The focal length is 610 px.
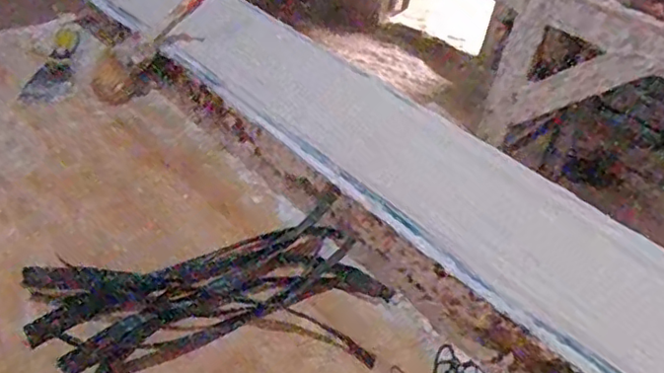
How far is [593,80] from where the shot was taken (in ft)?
4.577

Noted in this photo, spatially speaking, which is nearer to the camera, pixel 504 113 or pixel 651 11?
pixel 651 11

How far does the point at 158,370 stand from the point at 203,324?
0.182ft

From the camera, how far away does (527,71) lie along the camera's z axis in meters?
1.460

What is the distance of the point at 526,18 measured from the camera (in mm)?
1419

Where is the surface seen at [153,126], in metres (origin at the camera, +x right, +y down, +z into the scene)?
(-0.216, -0.072, 0.710)

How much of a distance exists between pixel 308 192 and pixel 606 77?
3.220ft

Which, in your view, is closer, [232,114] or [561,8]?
[232,114]

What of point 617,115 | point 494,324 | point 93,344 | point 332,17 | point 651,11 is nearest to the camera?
point 93,344

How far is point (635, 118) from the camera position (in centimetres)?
147.9

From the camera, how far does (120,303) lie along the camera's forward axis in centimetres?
49.9

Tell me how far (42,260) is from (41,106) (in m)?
0.271

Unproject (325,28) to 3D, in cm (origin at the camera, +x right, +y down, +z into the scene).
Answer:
(-3.6, -75.5, 286.1)

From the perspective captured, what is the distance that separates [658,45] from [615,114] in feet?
0.860

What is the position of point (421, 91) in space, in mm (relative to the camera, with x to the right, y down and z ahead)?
(366, -398, 2557)

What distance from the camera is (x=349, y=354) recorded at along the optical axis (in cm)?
52.1

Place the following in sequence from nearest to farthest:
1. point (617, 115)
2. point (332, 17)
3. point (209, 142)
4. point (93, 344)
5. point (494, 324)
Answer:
point (93, 344) < point (494, 324) < point (209, 142) < point (617, 115) < point (332, 17)

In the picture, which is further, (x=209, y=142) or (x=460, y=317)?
(x=209, y=142)

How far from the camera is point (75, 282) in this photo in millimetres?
500

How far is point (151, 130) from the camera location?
2.317ft

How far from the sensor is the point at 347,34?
110.50 inches

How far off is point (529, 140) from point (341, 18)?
1.517 meters

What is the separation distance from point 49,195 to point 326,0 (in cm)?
240.6
